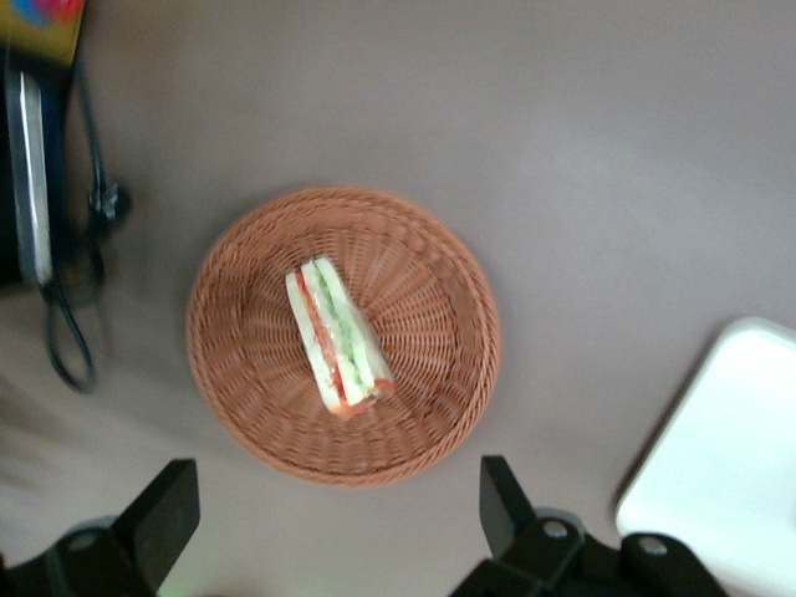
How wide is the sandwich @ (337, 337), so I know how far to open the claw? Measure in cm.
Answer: about 5.7 cm
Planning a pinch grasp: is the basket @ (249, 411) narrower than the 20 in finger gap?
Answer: yes
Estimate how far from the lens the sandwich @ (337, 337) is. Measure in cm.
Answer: about 40.8 cm
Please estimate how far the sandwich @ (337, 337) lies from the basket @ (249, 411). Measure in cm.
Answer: about 15.8 cm
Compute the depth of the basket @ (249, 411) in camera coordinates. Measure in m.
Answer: about 0.496 m
